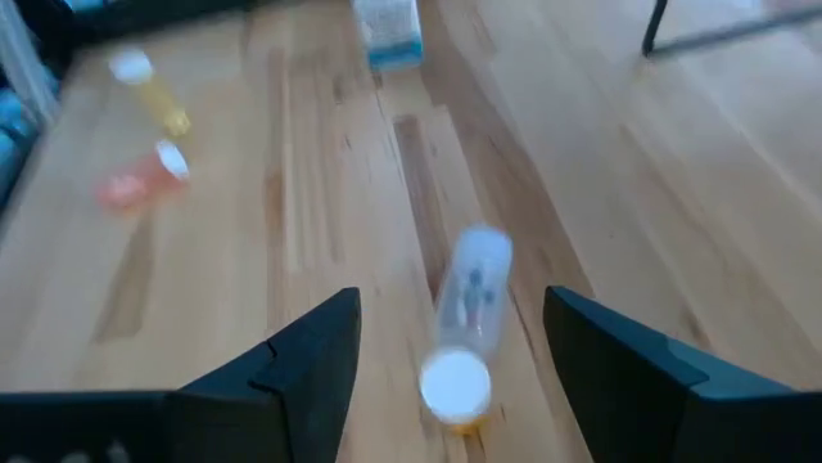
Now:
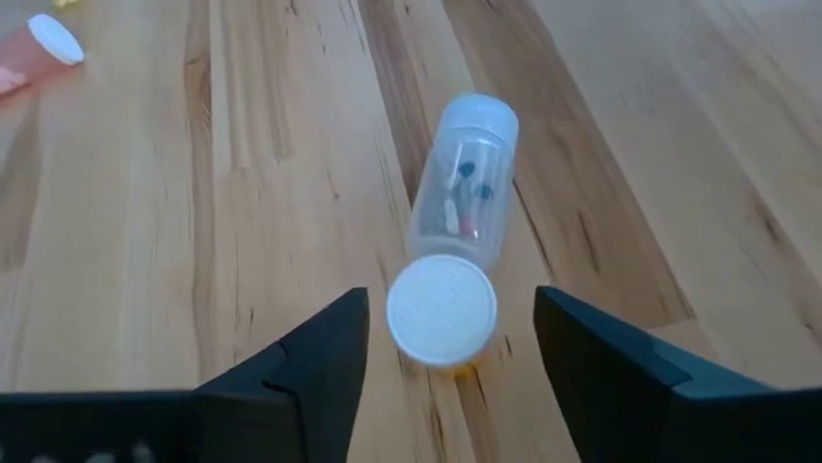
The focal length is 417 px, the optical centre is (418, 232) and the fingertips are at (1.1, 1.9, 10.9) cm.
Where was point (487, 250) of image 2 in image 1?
[487, 341]
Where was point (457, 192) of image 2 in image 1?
[468, 296]
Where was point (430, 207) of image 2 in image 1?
[449, 308]
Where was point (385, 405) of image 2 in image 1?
[410, 456]
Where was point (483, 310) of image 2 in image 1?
[482, 386]
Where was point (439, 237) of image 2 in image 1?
[453, 329]
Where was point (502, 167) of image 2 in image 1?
[501, 278]
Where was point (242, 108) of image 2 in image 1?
[307, 221]
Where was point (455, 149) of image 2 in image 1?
[467, 264]
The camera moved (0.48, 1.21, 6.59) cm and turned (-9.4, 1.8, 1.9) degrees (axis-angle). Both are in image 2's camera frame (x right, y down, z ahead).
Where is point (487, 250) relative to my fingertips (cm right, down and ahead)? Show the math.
Same point in image 1: (487, 341)
Lens distortion: small
With the camera's turn undone = (487, 341) rotated by (9.4, -1.8, -1.9) degrees = (474, 268)
Disparity in y = 268 - 250 = 18 px
Pixels from centre = 268 - 232 = 36 px
Depth = (focal length × move down - pixels from centre × move ahead) / disparity = (417 × 1.21 - 36 × 6.59) / 18 = (504.57 - 237.24) / 18 = 267.33 / 18 = 14.9 cm
Right of the camera = (x - centre x) × depth / focal length = (487 - 418) × 14.9 / 417 = 2.5 cm
Down from the camera = (y - centre y) × depth / focal length = (250 - 232) × 14.9 / 417 = 0.6 cm
From the fingertips = (right, down, depth) - fingertips = (2.5, 0.6, 14.9) - (1.1, 1.9, 10.9) = (1.4, -1.3, 4.0) cm
Would the fingertips close on that exact spot? no
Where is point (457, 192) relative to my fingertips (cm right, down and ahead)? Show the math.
Same point in image 1: (468, 296)
Lens distortion: small
With the camera's turn undone = (468, 296) rotated by (9.4, -1.8, -1.9) degrees = (455, 226)
Disparity in y = 226 - 192 = 34 px
Pixels from centre = 226 - 232 = -6 px
Depth = (focal length × move down - pixels from centre × move ahead) / disparity = (417 × 1.21 - (-6) × 6.59) / 34 = (504.57 - (-39.54)) / 34 = 544.11 / 34 = 16.0 cm
Right of the camera = (x - centre x) × depth / focal length = (457 - 418) × 16.0 / 417 = 1.5 cm
Down from the camera = (y - centre y) × depth / focal length = (192 - 232) × 16.0 / 417 = -1.5 cm
From the fingertips = (right, down, depth) - fingertips = (1.5, -1.5, 16.0) - (1.1, 1.9, 10.9) = (0.4, -3.4, 5.1) cm
Would the fingertips close on that exact spot? no
